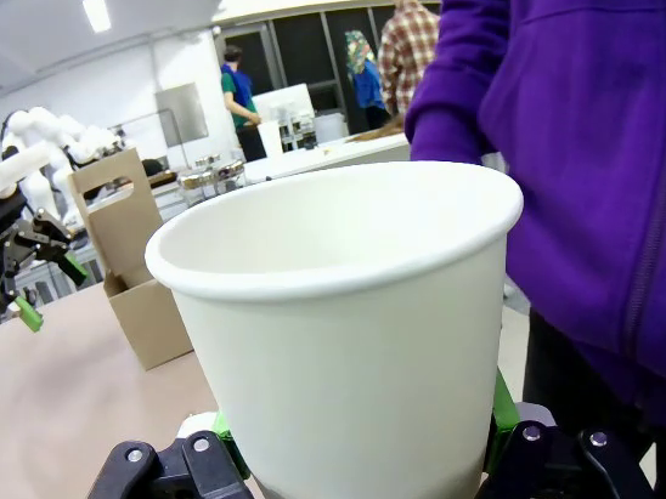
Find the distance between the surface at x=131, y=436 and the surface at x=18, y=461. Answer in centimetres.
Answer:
approximately 14 centimetres
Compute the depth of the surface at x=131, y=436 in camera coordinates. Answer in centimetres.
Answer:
approximately 33 centimetres
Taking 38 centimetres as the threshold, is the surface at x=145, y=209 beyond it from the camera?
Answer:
yes
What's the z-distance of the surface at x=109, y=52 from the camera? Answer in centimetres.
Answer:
approximately 516 centimetres
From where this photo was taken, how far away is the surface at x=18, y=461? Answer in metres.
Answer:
approximately 0.31 metres
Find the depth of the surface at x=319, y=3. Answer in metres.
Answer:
approximately 5.77 metres
